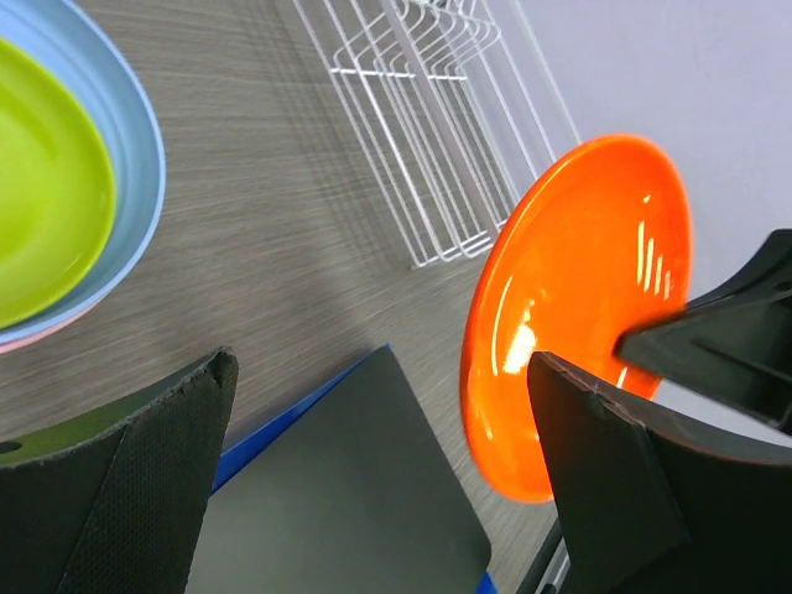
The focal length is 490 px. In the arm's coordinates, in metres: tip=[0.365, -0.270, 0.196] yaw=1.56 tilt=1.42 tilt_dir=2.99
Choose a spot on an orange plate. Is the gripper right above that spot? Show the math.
Orange plate: at (589, 260)
Spot straight below the gripper: (161, 445)
Offset right in the image ≈ 0.091 m
Offset up in the image ≈ 0.061 m
Image right, in the arm's axes = (cos(yaw), sin(yaw)) = (cos(1.56), sin(1.56)) = (0.011, 1.000)
Image up, in the arm's axes = (-sin(yaw), cos(yaw)) = (-1.000, 0.011)
Move = offset right × image right + offset up × image up = 0.091 × (0.011, 1.000) + 0.061 × (-1.000, 0.011) = (-0.060, 0.092) m
Goal = tip + move = (0.365, -0.270) + (-0.060, 0.092) = (0.305, -0.178) m
Length of the move = √((-0.060)² + 0.092²) = 0.110 m
Lined up (within 0.02 m)? 0.110 ≥ 0.02, so no
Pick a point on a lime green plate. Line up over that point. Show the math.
Lime green plate: at (56, 172)
Spot straight below the gripper: (161, 445)
Offset right in the image ≈ -0.090 m
Offset up in the image ≈ 0.116 m
Image right, in the arm's axes = (cos(yaw), sin(yaw)) = (cos(1.56), sin(1.56)) = (0.011, 1.000)
Image up, in the arm's axes = (-sin(yaw), cos(yaw)) = (-1.000, 0.011)
Move = offset right × image right + offset up × image up = -0.090 × (0.011, 1.000) + 0.116 × (-1.000, 0.011) = (-0.117, -0.089) m
Goal = tip + move = (0.365, -0.270) + (-0.117, -0.089) = (0.248, -0.359) m
Length of the move = √((-0.117)² + (-0.089)²) = 0.147 m
Lined up to begin with (within 0.02 m)? 0.147 ≥ 0.02, so no
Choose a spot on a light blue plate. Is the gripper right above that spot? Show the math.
Light blue plate: at (56, 34)
Spot straight below the gripper: (161, 445)
Offset right in the image ≈ -0.114 m
Offset up in the image ≈ 0.192 m
Image right, in the arm's axes = (cos(yaw), sin(yaw)) = (cos(1.56), sin(1.56)) = (0.011, 1.000)
Image up, in the arm's axes = (-sin(yaw), cos(yaw)) = (-1.000, 0.011)
Move = offset right × image right + offset up × image up = -0.114 × (0.011, 1.000) + 0.192 × (-1.000, 0.011) = (-0.193, -0.112) m
Goal = tip + move = (0.365, -0.270) + (-0.193, -0.112) = (0.172, -0.382) m
Length of the move = √((-0.193)² + (-0.112)²) = 0.223 m
Lined up (within 0.02 m)? 0.223 ≥ 0.02, so no
